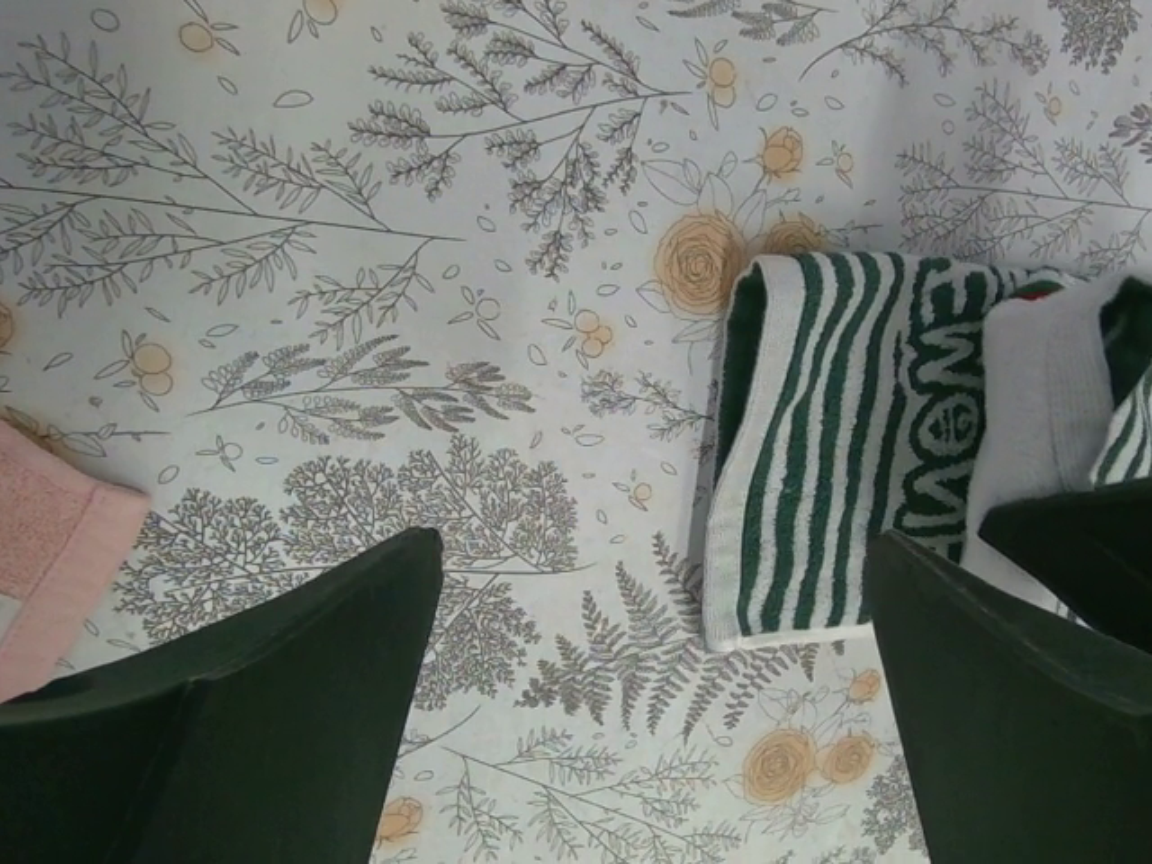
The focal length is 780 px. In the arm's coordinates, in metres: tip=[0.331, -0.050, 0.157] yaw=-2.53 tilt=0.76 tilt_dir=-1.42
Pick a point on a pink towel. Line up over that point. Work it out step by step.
Pink towel: pixel (18, 531)
Going straight down, the gripper lands at: (499, 414)
Error right in the picture: about -0.146 m
Error up in the picture: about -0.026 m
Picture right, in the arm's axes = (cos(yaw), sin(yaw)) = (cos(-2.53), sin(-2.53)) = (-0.819, -0.574)
Picture up, in the arm's axes = (-sin(yaw), cos(yaw)) = (0.574, -0.819)
Move = error right * picture right + error up * picture up = -0.146 * (-0.819, -0.574) + (-0.026) * (0.574, -0.819) = (0.105, 0.105) m
Goal = tip + move = (0.331, -0.050) + (0.105, 0.105) = (0.436, 0.055) m
Distance to move = sqrt(0.105^2 + 0.105^2) = 0.148 m
Lined up to begin with (within 0.02 m)? 0.148 >= 0.02, so no
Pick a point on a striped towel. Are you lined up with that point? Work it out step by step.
Striped towel: pixel (850, 396)
Going straight down, the gripper lands at: (499, 414)
Error right in the picture: about 0.148 m
Error up in the picture: about 0.001 m
Picture right, in the arm's axes = (cos(yaw), sin(yaw)) = (cos(-2.53), sin(-2.53)) = (-0.819, -0.574)
Picture up, in the arm's axes = (-sin(yaw), cos(yaw)) = (0.574, -0.819)
Move = error right * picture right + error up * picture up = 0.148 * (-0.819, -0.574) + 0.001 * (0.574, -0.819) = (-0.121, -0.086) m
Goal = tip + move = (0.331, -0.050) + (-0.121, -0.086) = (0.210, -0.136) m
Distance to move = sqrt((-0.121)^2 + (-0.086)^2) = 0.148 m
Lined up (within 0.02 m)? 0.148 >= 0.02, so no
